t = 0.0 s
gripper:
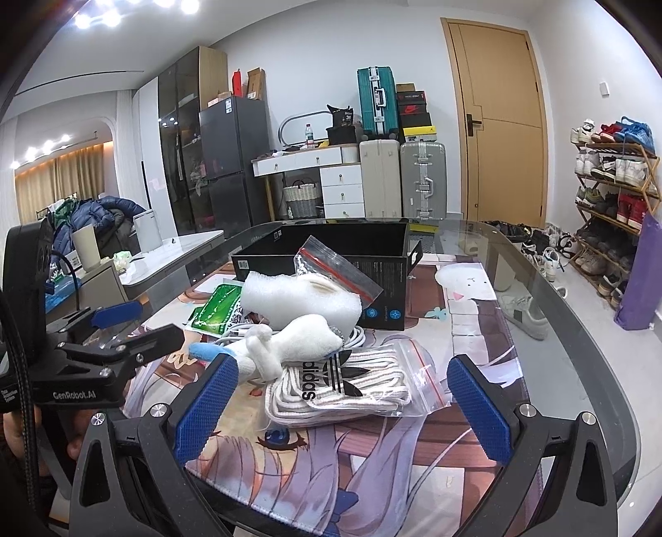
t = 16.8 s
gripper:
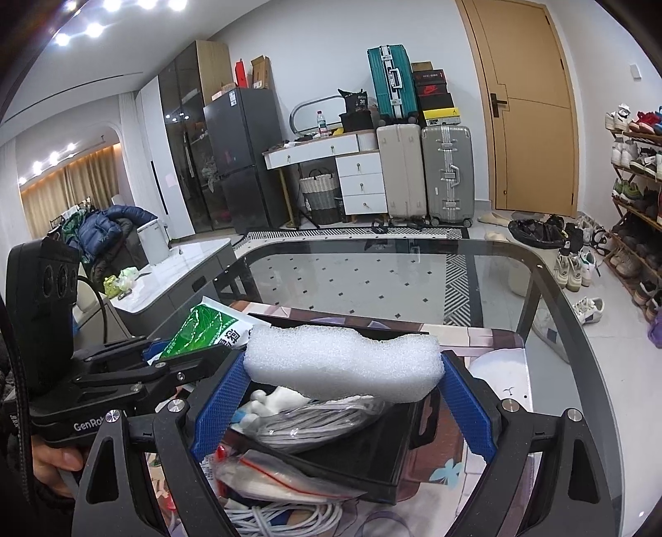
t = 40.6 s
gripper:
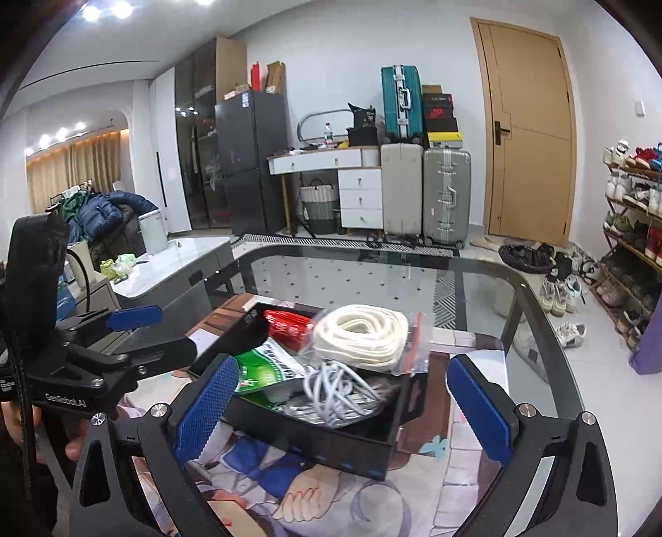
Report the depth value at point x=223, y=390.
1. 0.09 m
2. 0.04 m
1. 0.09 m
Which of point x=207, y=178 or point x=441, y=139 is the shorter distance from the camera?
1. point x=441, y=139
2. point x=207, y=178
1. point x=441, y=139
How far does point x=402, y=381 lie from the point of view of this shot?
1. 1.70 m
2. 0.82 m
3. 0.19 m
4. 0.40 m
3. 0.19 m
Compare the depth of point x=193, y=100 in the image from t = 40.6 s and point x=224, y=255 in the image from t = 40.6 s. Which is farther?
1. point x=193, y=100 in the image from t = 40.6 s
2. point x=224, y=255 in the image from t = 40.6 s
1. point x=193, y=100 in the image from t = 40.6 s
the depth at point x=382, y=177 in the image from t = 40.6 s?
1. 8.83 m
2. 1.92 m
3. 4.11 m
2. 1.92 m
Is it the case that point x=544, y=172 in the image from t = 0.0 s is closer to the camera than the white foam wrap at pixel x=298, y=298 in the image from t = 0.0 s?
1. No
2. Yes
1. No
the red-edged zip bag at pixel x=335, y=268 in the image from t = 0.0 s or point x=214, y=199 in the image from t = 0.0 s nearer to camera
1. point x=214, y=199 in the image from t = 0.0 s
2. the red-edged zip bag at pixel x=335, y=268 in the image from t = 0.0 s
2. the red-edged zip bag at pixel x=335, y=268 in the image from t = 0.0 s
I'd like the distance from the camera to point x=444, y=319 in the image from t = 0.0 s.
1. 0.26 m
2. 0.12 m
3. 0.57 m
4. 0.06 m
1. 0.26 m
